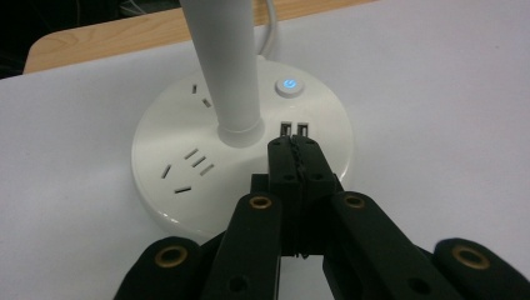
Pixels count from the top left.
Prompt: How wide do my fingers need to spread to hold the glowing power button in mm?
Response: 16mm

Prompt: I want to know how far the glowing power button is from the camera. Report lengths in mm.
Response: 157mm

